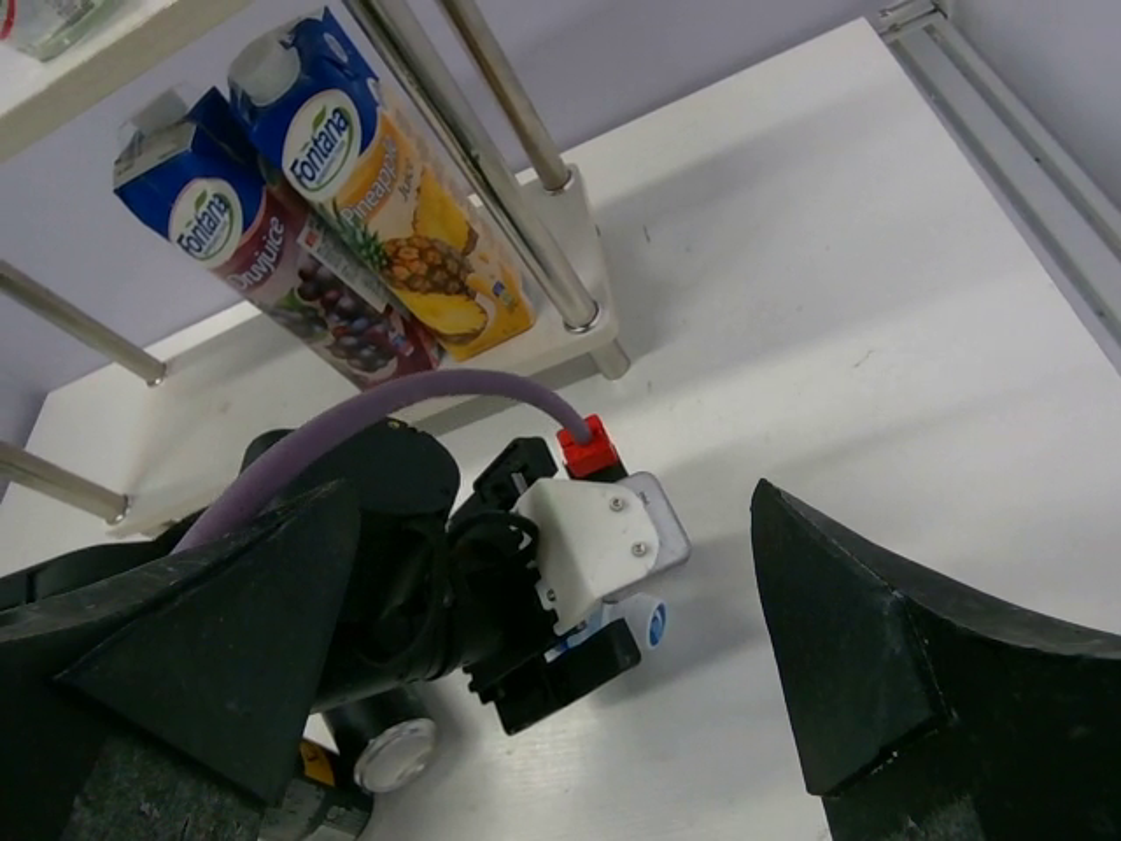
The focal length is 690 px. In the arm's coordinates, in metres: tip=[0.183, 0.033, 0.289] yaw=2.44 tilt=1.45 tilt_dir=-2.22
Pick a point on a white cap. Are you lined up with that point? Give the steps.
White cap: at (267, 69)
Spot straight below the gripper: (789, 709)
Error right in the image ≈ -0.162 m
Error up in the image ≈ 0.264 m
Image right, in the arm's axes = (cos(yaw), sin(yaw)) = (cos(2.44), sin(2.44)) = (-0.764, 0.645)
Image up, in the arm's axes = (-sin(yaw), cos(yaw)) = (-0.645, -0.764)
Move = error right × image right + error up × image up = -0.162 × (-0.764, 0.645) + 0.264 × (-0.645, -0.764) = (-0.047, -0.306) m
Goal = tip + move = (0.183, 0.033) + (-0.047, -0.306) = (0.136, -0.273) m
Distance to move = √((-0.047)² + (-0.306)²) = 0.310 m
Lined up (within 0.02 m)? 0.310 ≥ 0.02, so no
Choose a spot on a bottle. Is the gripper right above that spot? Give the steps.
Bottle: at (41, 27)
Spot straight below the gripper: (789, 709)
Error right in the image ≈ -0.233 m
Error up in the image ≈ 0.254 m
Image right, in the arm's axes = (cos(yaw), sin(yaw)) = (cos(2.44), sin(2.44)) = (-0.764, 0.645)
Image up, in the arm's axes = (-sin(yaw), cos(yaw)) = (-0.645, -0.764)
Move = error right × image right + error up × image up = -0.233 × (-0.764, 0.645) + 0.254 × (-0.645, -0.764) = (0.014, -0.344) m
Goal = tip + move = (0.183, 0.033) + (0.014, -0.344) = (0.197, -0.311) m
Distance to move = √(0.014² + (-0.344)²) = 0.344 m
Lined up (within 0.02 m)? 0.344 ≥ 0.02, so no
